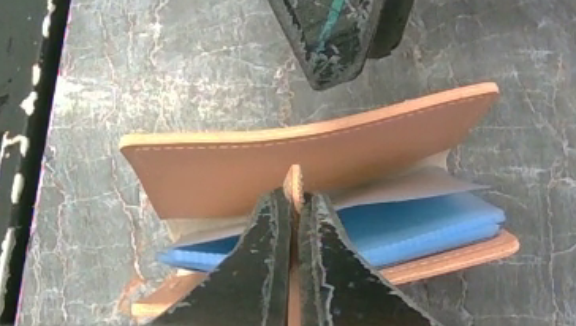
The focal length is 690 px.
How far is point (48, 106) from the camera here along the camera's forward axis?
269mm

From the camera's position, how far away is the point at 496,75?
0.261 metres

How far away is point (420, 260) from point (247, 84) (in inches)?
4.53

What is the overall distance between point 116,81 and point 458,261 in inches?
6.12

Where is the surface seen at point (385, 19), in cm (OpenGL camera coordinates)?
(3.2, 4.7, -22.2)

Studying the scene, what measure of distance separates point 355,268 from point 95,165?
18.3 cm

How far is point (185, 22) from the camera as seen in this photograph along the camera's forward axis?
10.79 inches

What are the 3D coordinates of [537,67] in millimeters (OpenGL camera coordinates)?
(97, 37, -261)

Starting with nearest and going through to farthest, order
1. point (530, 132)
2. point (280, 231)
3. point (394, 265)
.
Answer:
1. point (280, 231)
2. point (394, 265)
3. point (530, 132)

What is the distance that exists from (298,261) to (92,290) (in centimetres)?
15.9

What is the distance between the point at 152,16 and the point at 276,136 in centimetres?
12.2

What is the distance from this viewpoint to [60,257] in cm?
25.5

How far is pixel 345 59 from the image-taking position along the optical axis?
16.0 cm

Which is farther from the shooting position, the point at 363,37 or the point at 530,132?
the point at 530,132

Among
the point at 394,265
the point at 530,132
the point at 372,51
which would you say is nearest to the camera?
the point at 394,265

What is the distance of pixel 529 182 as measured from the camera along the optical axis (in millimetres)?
251

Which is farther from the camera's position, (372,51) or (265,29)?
(265,29)

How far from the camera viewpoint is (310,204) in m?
0.135

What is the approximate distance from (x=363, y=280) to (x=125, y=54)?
20.2 centimetres

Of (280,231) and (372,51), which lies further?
(372,51)

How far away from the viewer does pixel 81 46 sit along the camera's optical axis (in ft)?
0.900

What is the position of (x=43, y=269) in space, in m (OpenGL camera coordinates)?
(-0.089, -0.039, -0.255)

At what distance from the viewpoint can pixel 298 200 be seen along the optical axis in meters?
0.140
